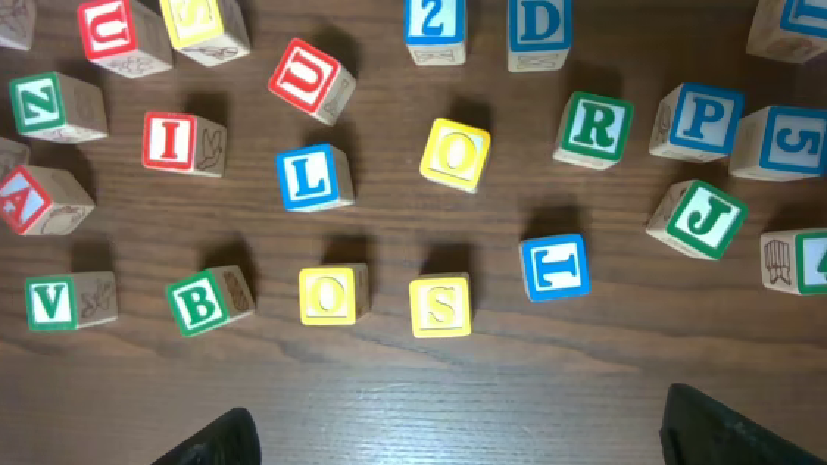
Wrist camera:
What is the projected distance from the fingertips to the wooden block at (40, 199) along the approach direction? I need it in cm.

Around 18.0 cm.

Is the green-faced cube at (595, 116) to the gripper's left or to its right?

Right.

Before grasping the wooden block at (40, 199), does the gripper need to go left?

Yep.

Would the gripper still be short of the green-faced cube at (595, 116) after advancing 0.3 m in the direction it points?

Nope.

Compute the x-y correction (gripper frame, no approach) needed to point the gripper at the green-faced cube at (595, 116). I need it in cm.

7.2 cm to the right, then 3.9 cm up.

